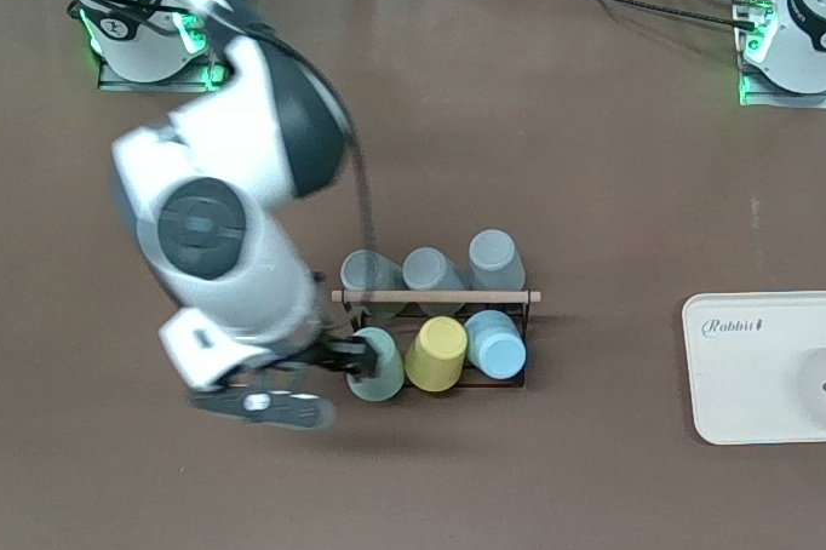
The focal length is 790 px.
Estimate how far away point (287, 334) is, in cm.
64.0
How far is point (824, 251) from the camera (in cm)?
117.0
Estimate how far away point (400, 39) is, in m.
1.285
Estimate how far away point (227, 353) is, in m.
0.648
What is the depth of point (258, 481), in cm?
106.4
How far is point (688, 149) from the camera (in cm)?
123.2
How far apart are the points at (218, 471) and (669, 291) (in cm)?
68.4
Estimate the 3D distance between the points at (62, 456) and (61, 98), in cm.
59.1
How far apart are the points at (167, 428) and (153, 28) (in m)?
0.607
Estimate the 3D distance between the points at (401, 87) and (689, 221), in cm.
49.9
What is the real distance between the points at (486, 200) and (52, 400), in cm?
68.6
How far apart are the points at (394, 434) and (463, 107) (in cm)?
53.2
